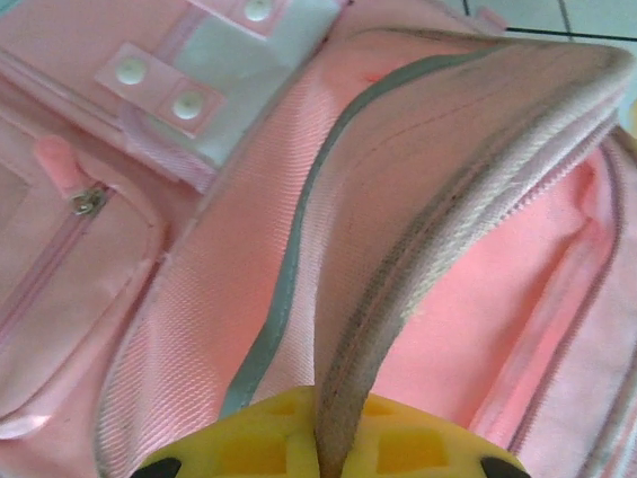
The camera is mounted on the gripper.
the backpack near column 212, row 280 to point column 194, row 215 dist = 3.2 centimeters
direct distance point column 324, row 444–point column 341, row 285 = 2.9 centimeters
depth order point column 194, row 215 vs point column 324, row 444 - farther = point column 194, row 215
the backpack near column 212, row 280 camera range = 18.7 centimeters
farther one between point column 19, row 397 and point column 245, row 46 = point column 245, row 46
